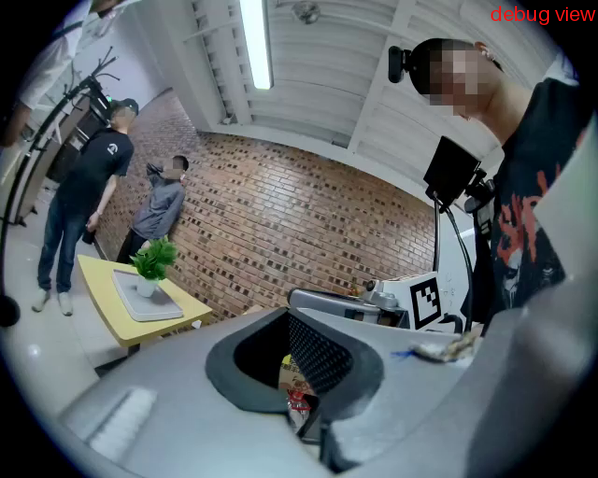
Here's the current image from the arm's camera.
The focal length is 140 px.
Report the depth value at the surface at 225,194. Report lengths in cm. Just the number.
134
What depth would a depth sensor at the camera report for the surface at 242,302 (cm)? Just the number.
107
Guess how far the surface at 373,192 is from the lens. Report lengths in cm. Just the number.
142
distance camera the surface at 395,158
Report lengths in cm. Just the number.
152
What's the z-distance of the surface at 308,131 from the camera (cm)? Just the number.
172
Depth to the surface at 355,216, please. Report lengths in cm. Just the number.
133
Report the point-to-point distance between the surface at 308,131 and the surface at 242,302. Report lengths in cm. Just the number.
224
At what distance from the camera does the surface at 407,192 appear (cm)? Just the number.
148
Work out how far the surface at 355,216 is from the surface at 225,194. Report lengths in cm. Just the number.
135
